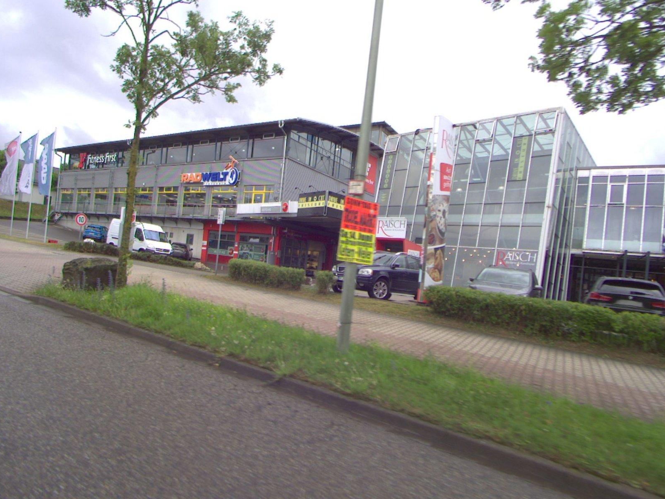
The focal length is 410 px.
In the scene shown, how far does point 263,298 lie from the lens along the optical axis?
11.3 metres

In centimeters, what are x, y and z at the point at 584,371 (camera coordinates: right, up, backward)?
(431, -201, -711)

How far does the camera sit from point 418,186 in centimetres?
2739

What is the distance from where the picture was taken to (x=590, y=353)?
9030 mm

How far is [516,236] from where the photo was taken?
26103 millimetres

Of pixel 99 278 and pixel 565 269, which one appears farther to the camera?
pixel 565 269

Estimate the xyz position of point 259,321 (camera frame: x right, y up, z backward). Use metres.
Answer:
(-1.23, -1.16, -6.79)

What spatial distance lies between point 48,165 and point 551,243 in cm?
3113

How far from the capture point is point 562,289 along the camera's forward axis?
2415 cm

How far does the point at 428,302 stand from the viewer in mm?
11210

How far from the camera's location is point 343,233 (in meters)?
5.66

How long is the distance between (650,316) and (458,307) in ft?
13.0

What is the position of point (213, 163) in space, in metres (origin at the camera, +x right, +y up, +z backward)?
(-11.18, 7.70, -38.19)

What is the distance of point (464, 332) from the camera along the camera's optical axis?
962 cm

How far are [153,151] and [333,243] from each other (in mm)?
26907

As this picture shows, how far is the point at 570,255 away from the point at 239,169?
26.1m

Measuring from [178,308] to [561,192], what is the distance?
862 inches

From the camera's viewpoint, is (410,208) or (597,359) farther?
(410,208)

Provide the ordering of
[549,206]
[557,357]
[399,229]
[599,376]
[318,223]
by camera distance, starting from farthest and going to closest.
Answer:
[318,223]
[399,229]
[549,206]
[557,357]
[599,376]

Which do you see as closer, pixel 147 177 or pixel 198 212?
pixel 198 212

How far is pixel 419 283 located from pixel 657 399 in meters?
6.75

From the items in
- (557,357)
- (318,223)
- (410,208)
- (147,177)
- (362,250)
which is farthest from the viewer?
(147,177)

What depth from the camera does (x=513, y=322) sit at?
10.2 metres
